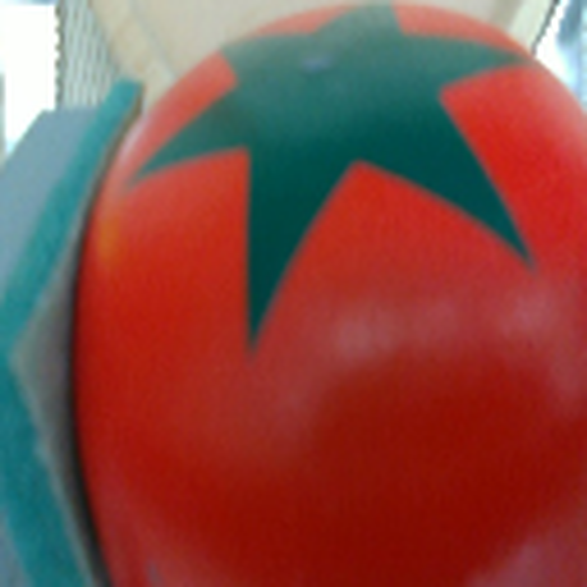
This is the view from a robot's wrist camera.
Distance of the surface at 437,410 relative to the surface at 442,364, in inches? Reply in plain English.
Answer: The 3D distance between the surface at 442,364 and the surface at 437,410 comes to 0.1 inches.
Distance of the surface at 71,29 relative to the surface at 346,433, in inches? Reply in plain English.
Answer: The 3D distance between the surface at 346,433 and the surface at 71,29 comes to 5.7 inches.
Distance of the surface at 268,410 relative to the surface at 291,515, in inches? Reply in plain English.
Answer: The 3D distance between the surface at 291,515 and the surface at 268,410 comes to 0.3 inches.
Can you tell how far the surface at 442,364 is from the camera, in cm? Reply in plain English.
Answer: The surface at 442,364 appears at a camera distance of 4.5 centimeters.
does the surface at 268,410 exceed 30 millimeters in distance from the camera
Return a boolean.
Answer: true
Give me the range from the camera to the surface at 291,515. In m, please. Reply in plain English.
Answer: From the lens, the surface at 291,515 is about 0.046 meters away.
